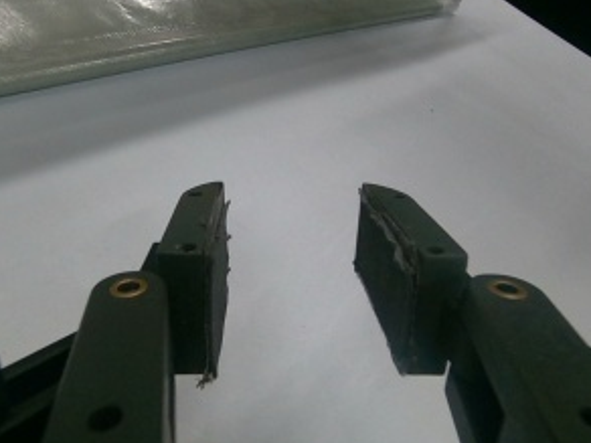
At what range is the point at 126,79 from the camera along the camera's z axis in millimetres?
202

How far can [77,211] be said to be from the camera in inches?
5.93

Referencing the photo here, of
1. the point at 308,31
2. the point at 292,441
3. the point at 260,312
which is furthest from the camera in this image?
the point at 308,31

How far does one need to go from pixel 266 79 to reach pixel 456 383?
200mm

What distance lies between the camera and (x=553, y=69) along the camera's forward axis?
41.6 cm

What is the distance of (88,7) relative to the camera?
8.73 inches

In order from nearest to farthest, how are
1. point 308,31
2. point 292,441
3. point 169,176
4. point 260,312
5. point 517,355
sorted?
1. point 517,355
2. point 292,441
3. point 260,312
4. point 169,176
5. point 308,31

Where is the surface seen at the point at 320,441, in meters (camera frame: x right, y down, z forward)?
(0.007, 0.067, 0.133)

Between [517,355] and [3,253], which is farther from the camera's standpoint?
[3,253]

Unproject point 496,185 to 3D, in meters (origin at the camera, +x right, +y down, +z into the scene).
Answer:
(0.114, -0.021, 0.259)

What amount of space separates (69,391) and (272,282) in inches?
4.39

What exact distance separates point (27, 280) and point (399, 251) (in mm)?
112

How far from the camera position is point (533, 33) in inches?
18.11

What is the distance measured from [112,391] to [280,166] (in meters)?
0.16

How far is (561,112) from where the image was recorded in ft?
1.18

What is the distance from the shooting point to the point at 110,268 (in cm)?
14.2

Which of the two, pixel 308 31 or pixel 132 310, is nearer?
pixel 132 310

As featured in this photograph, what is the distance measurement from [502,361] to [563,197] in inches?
10.05

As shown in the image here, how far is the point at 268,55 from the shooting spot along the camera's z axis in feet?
0.85

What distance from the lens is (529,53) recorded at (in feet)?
1.37

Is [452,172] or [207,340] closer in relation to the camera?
[207,340]

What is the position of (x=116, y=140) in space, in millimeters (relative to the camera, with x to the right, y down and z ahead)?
(-74, -34, 177)

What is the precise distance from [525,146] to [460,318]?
262mm
